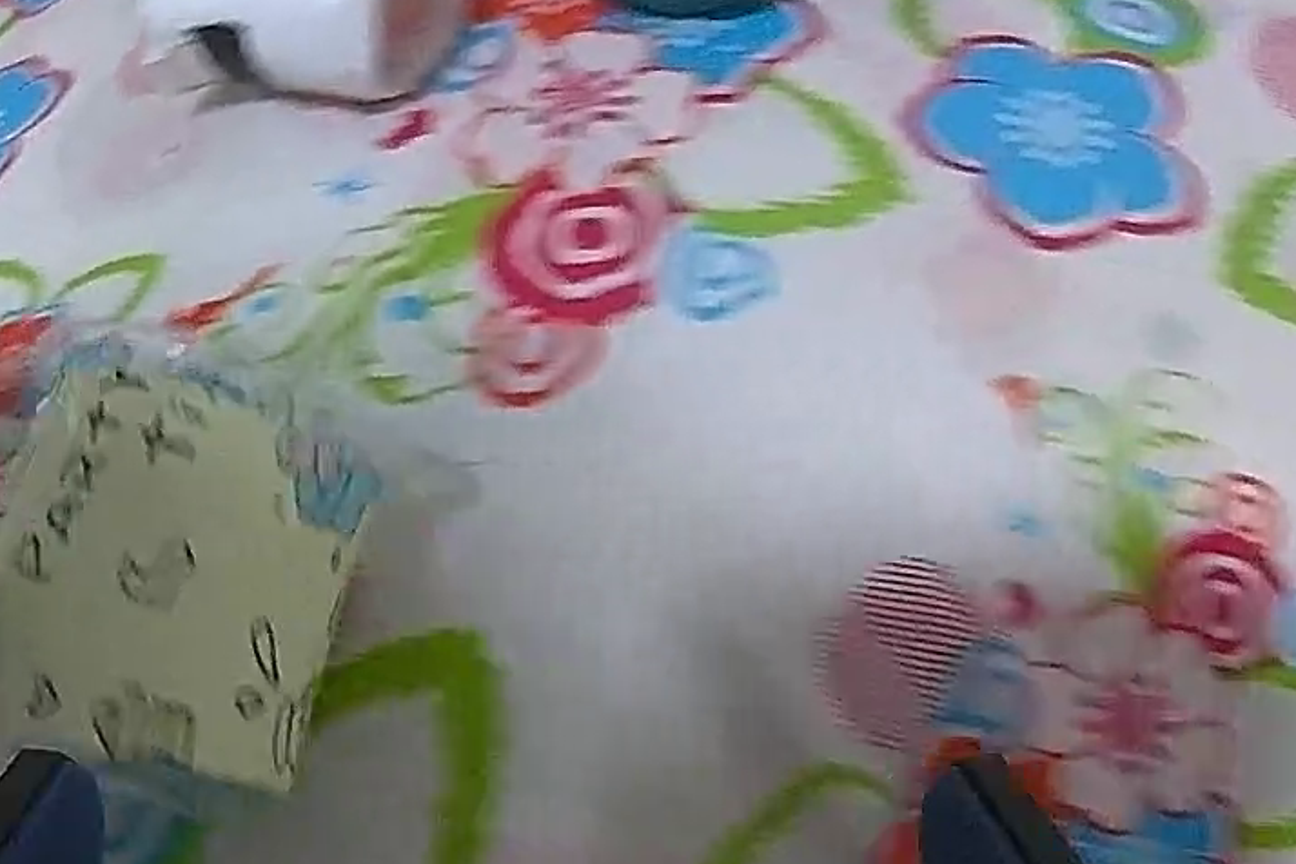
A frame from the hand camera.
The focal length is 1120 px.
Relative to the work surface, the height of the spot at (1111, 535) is 0.0 centimetres.
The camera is 19.2 centimetres above the work surface.
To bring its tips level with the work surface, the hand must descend 6.7 centimetres.
